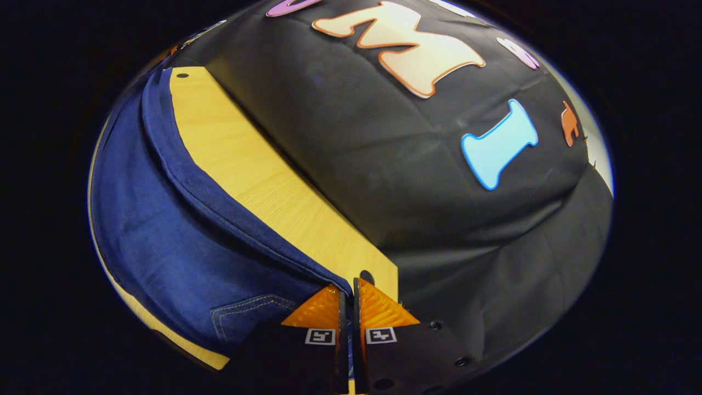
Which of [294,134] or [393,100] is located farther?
[294,134]

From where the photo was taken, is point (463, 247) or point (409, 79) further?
point (463, 247)

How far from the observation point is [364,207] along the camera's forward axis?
1.396 ft

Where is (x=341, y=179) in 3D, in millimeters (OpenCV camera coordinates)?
(-24, -57, 391)

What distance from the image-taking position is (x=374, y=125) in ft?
1.010

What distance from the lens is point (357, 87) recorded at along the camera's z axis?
10.41 inches

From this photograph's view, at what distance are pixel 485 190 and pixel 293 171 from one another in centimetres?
48.3

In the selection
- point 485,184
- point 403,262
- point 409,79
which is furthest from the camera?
point 403,262

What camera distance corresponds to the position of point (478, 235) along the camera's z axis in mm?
452

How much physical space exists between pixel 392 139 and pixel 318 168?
178 mm

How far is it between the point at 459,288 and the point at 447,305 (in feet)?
0.296

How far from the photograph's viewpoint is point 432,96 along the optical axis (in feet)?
0.829

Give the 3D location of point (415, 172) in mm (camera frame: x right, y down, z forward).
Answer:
(136, -71, 351)

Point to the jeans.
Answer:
(164,241)

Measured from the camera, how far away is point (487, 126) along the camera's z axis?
0.861 feet

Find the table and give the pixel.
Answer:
(258, 181)

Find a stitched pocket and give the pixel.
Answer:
(247, 315)

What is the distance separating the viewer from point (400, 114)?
28.6cm

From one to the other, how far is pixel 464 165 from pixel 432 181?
0.088 meters

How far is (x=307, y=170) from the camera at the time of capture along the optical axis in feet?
1.309
